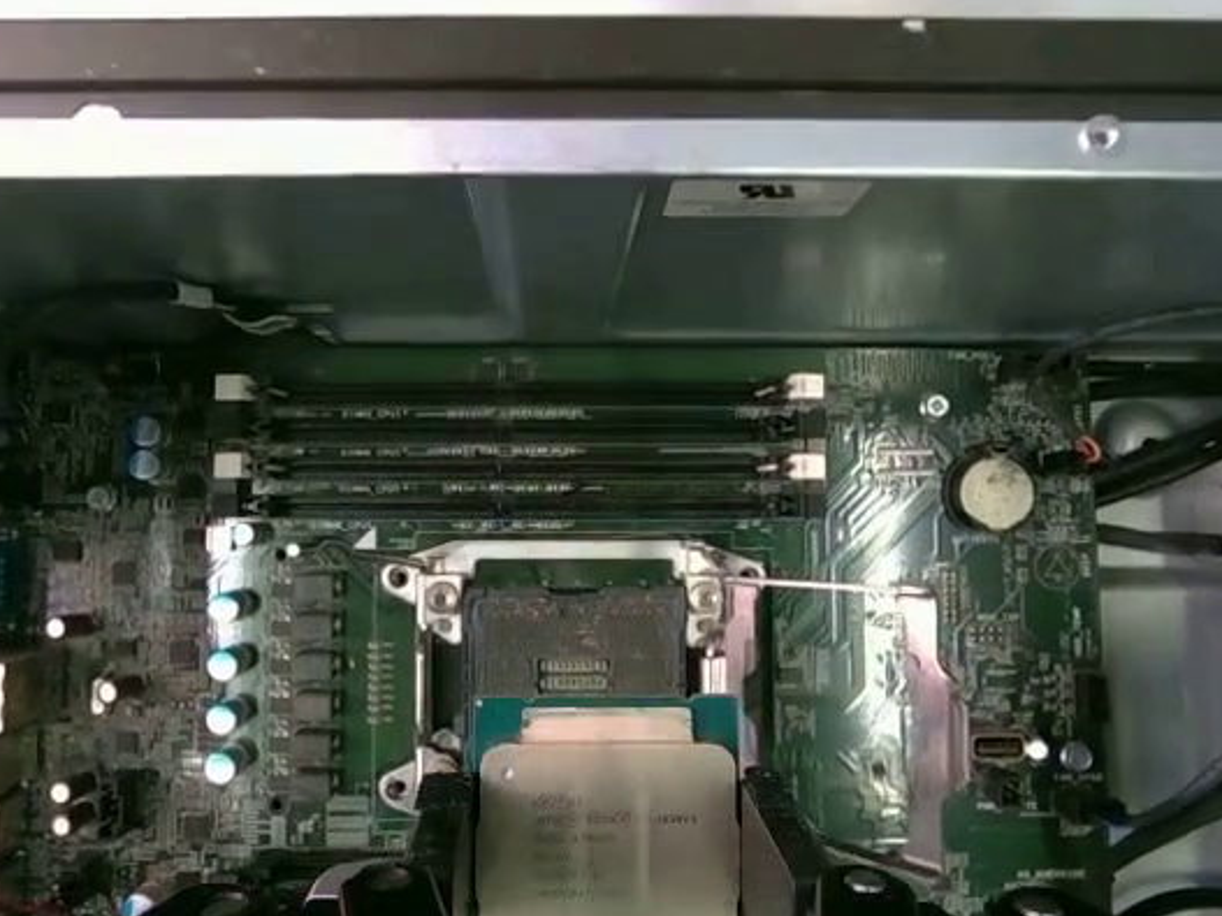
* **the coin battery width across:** 2.2 cm.
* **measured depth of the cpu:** 15.0 cm.
